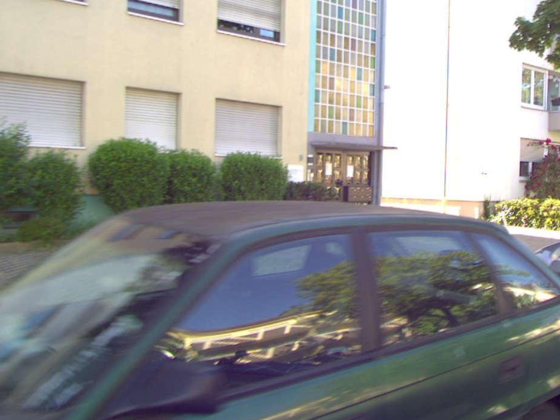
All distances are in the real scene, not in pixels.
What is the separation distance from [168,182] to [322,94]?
514cm

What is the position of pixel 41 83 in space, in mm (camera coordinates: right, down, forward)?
(-4553, -2351, 11976)

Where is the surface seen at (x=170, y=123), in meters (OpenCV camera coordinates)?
(-2.40, -1.85, 13.52)

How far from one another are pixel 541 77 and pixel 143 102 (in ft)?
56.9

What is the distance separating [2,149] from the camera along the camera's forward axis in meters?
10.5

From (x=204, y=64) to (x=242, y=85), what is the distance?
1.08m

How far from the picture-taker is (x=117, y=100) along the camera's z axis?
1259 cm

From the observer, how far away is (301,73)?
1526 centimetres

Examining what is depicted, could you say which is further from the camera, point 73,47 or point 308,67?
point 308,67

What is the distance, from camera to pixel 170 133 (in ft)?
44.4

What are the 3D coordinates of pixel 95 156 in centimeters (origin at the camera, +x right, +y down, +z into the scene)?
(-349, -99, 1181)

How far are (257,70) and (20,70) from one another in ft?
17.2

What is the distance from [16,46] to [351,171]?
28.5ft

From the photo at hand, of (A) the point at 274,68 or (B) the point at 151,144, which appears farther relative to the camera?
(A) the point at 274,68

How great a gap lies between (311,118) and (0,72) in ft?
23.5

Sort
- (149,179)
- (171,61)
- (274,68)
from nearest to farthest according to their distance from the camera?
1. (149,179)
2. (171,61)
3. (274,68)

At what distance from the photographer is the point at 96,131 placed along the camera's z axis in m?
12.4

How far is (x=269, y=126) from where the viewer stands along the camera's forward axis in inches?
592

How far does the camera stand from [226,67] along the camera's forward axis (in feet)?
45.9

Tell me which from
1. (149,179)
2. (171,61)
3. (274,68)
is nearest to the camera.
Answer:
(149,179)

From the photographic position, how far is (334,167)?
16220mm

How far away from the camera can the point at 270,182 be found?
1342cm

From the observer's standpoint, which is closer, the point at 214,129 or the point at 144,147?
the point at 144,147
